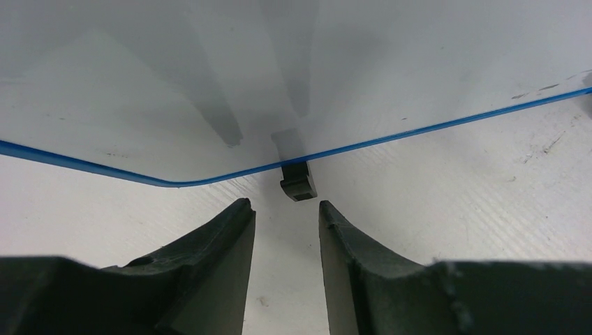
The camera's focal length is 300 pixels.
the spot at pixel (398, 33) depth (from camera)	6 centimeters
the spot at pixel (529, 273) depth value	3 centimeters
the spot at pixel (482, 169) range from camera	16 centimeters
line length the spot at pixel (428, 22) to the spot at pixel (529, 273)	5 centimeters
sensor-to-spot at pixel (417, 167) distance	17 centimeters
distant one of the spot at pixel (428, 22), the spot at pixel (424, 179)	The spot at pixel (424, 179)
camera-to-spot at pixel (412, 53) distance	7 centimeters
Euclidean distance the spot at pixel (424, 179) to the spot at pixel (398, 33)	12 centimeters
